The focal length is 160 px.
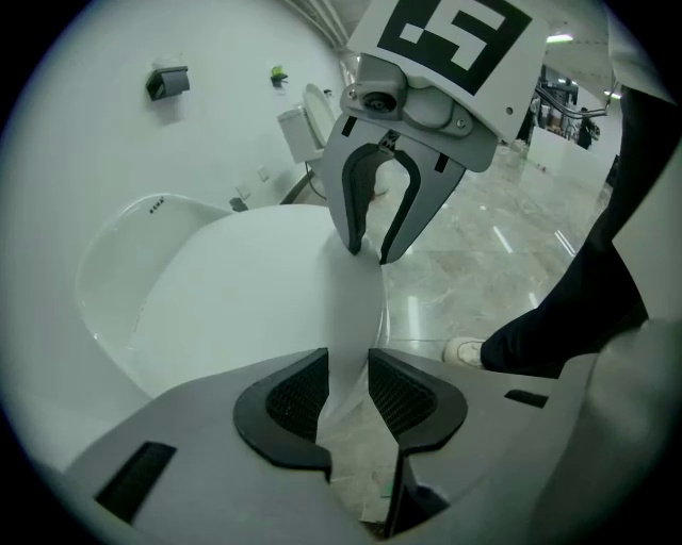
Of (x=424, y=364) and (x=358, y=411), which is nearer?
(x=424, y=364)

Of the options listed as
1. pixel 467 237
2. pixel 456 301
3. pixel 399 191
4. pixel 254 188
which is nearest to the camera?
pixel 456 301

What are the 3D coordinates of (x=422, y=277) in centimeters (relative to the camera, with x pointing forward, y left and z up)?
(63.8, -32.5, -3.2)

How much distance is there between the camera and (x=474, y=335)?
0.451m

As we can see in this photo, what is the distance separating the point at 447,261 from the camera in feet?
2.157

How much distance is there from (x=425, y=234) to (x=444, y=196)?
0.790 metres

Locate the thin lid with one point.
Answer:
(245, 309)

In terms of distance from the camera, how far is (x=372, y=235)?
0.860 meters

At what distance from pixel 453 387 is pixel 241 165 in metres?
1.252

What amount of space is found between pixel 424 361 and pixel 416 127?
0.460 ft

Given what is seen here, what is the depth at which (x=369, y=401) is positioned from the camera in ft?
1.358

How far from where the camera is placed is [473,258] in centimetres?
63.5

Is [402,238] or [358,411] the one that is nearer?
[402,238]

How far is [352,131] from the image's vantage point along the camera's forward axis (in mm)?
92

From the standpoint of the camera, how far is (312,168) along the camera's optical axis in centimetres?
107.0

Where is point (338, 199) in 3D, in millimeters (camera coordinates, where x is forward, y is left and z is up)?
(127, 5, 58)

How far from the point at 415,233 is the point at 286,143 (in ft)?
5.599

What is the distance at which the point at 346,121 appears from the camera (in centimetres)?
9.1
